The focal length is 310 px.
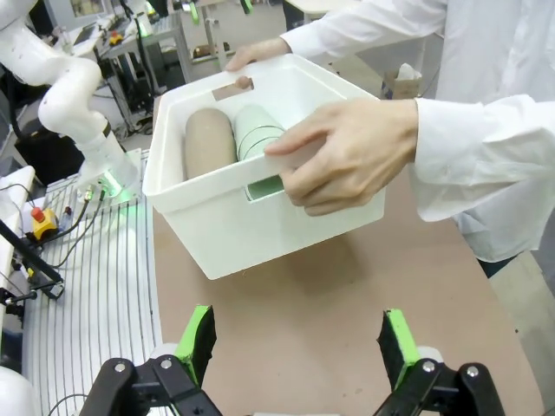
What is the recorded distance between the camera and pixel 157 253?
0.59m

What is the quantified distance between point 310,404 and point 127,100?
259.6 cm

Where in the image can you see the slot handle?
(264,187)

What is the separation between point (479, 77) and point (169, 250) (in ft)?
2.16

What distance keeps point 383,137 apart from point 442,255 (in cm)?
39.8

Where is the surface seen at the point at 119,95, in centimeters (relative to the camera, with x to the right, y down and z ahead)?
(-125.8, -99.0, 211.2)

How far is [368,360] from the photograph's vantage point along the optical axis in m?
0.44

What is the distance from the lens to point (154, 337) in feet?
2.04

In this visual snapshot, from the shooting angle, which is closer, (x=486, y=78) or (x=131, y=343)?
(x=486, y=78)

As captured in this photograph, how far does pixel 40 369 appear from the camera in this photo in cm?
57.3

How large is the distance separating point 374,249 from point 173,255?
1.271 ft

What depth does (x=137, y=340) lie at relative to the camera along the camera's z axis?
0.62 m

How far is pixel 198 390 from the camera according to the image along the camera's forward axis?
3.08 inches

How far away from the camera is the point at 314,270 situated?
0.54 meters

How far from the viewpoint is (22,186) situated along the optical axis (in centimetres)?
82.4

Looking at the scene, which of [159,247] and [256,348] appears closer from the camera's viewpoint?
[256,348]

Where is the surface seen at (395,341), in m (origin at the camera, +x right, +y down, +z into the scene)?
(0.045, 0.046, 0.107)

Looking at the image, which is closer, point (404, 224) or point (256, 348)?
point (256, 348)
